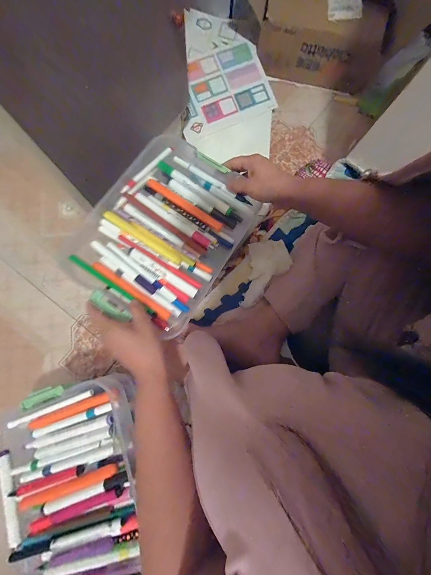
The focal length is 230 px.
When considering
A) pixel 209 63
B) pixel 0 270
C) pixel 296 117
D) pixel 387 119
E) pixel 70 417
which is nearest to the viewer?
pixel 70 417

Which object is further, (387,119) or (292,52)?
(292,52)

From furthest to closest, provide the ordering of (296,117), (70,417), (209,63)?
(296,117), (209,63), (70,417)

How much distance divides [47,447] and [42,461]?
2.1cm

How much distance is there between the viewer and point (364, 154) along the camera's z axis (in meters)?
0.445

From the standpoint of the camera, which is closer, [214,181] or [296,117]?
[214,181]

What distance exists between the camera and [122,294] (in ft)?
1.166

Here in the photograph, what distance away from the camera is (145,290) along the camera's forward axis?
0.353 m

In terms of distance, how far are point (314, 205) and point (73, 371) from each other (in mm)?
539

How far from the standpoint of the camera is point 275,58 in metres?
0.592

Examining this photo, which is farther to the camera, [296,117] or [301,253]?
[296,117]

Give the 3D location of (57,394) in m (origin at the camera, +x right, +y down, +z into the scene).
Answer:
(-0.239, 0.162, 0.345)

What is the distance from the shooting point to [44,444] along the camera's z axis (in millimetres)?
350

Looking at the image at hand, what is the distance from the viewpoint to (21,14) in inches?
13.19

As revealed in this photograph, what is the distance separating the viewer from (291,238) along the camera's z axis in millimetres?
477

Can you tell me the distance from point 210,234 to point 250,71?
516mm

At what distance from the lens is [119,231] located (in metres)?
0.366

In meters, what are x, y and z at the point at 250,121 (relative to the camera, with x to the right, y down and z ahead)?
(0.089, -0.417, 0.574)

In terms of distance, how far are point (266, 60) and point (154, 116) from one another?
0.371 m

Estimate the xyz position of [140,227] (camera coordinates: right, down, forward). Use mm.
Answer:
(-122, -98, 370)

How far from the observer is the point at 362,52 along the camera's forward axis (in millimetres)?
573

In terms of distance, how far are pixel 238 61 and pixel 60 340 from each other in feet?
2.612

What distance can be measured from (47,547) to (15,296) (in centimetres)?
43.4
